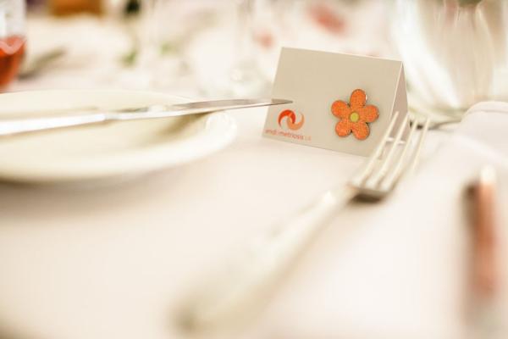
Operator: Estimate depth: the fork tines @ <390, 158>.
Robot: 43 centimeters
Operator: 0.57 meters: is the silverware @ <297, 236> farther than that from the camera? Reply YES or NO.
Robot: NO
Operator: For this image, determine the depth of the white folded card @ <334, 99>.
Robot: 49 centimeters
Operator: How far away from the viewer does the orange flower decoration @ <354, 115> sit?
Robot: 49 centimeters
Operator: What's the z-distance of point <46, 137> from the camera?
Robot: 43 centimeters
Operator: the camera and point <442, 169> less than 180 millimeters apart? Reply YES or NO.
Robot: NO
